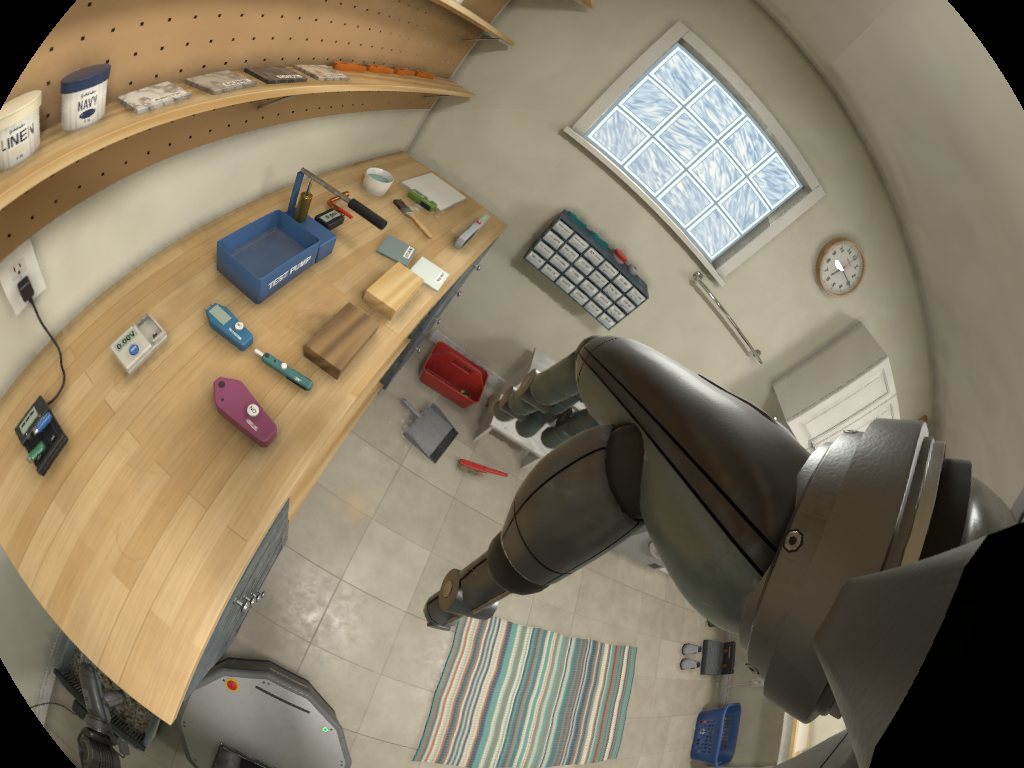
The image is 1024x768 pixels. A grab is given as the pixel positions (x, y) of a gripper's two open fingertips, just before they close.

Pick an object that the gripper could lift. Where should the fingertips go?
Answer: [[230, 433], [260, 398]]

